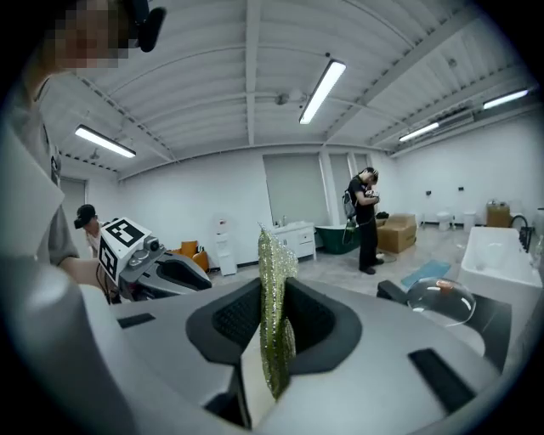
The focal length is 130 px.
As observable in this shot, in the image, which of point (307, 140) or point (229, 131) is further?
point (307, 140)

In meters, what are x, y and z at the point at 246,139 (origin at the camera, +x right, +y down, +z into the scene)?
(-0.671, -1.733, 2.623)

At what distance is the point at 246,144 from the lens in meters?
2.643

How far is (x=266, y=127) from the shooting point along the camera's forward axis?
2335mm

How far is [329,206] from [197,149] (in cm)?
352.2

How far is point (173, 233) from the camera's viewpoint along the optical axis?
2576 mm

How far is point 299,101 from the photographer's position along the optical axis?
1.704 m

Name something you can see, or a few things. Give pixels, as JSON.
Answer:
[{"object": "thin green-gold mesh scrubber", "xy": [273, 254]}]

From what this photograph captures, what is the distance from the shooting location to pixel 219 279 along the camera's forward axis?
2.329 m

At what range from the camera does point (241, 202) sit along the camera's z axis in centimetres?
285.4

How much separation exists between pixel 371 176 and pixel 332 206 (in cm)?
179.1

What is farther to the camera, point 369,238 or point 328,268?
point 328,268

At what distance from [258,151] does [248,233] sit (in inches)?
76.79

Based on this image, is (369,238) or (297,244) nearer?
(369,238)

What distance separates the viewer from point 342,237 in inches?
99.74

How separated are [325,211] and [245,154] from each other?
2487mm

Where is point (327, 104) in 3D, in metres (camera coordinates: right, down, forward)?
(0.932, -2.007, 1.794)

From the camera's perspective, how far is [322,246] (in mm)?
3114
